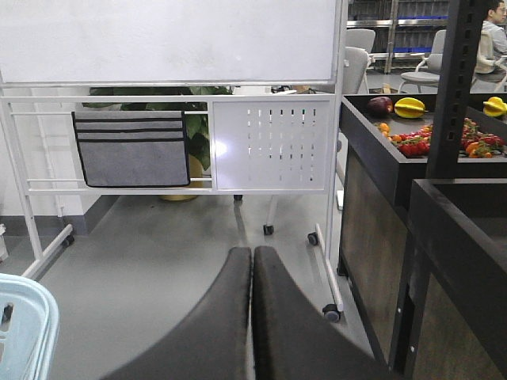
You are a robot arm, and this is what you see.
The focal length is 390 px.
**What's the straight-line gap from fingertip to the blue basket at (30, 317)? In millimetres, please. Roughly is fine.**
348 mm.

